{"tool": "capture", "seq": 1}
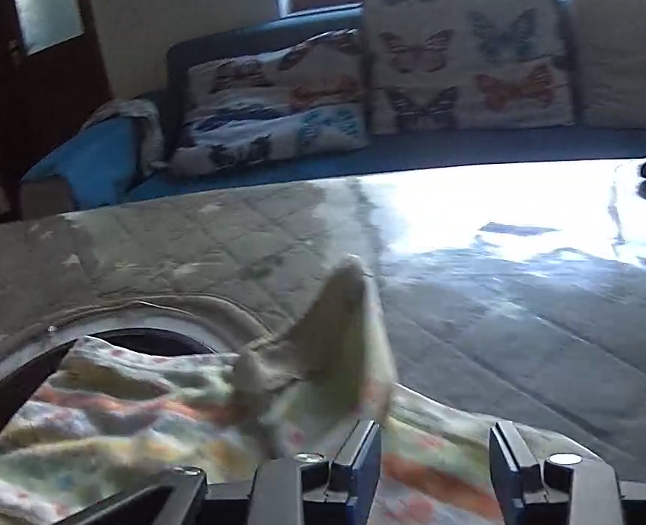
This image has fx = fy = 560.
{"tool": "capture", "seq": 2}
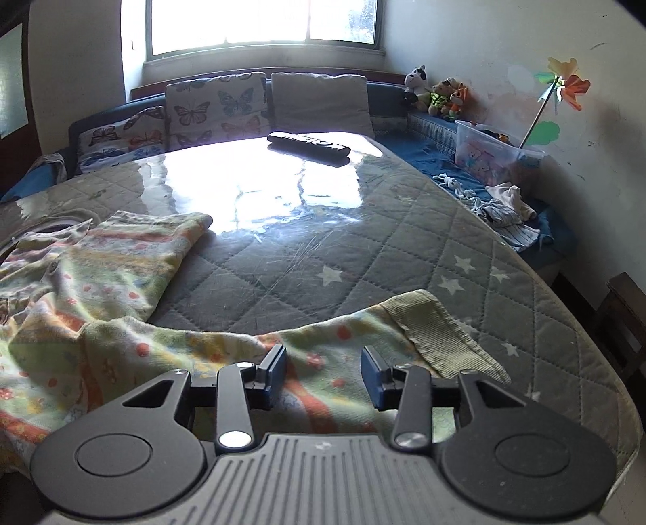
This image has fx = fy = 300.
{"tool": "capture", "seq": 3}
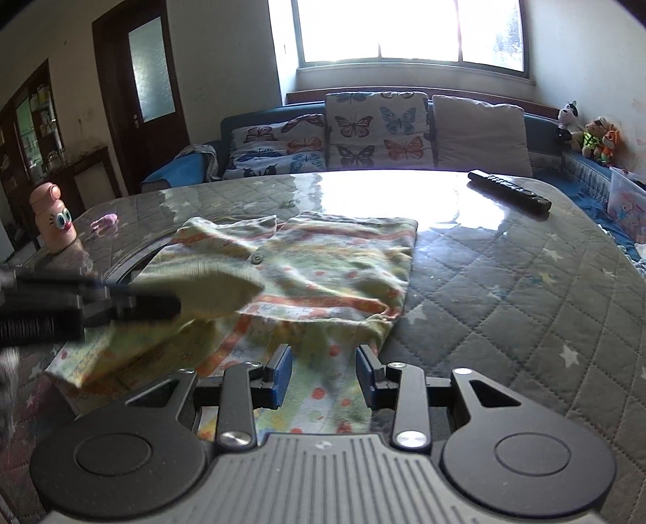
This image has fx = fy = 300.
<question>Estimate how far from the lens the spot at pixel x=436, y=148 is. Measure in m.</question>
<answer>Somewhere near 1.55 m.</answer>
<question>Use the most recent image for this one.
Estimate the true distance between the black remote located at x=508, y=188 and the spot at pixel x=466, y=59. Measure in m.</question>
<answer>About 2.47 m, straight-line.</answer>
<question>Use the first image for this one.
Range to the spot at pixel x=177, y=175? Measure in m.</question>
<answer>Roughly 1.66 m from the viewpoint.</answer>
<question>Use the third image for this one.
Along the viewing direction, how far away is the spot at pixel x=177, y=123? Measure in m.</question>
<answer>The spot at pixel x=177, y=123 sits about 2.05 m away.</answer>
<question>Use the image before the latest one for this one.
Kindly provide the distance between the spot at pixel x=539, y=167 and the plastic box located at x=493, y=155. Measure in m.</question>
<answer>Around 0.26 m, point to point.</answer>
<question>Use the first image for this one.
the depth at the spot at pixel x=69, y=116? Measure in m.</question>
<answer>Close to 2.49 m.</answer>
